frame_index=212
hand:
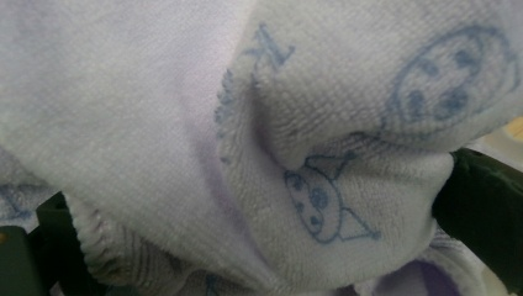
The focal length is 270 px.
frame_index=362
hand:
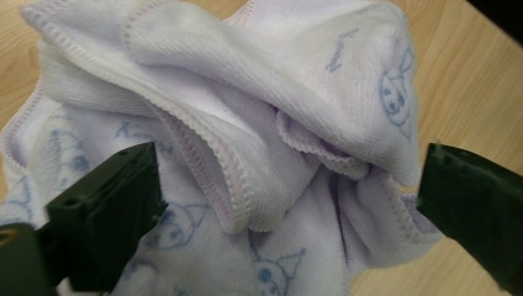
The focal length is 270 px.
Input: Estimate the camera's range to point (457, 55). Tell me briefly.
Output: The camera sees point (457, 55) at a depth of 226 millimetres.
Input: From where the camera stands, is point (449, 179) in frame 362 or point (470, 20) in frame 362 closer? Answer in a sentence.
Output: Measured from the camera, the closer of point (449, 179) in frame 362 and point (470, 20) in frame 362 is point (449, 179) in frame 362.
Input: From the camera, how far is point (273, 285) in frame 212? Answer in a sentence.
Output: The distance from the camera to point (273, 285) in frame 212 is 65 millimetres.
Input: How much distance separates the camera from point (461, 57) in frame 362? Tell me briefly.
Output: The depth of point (461, 57) in frame 362 is 227 millimetres.
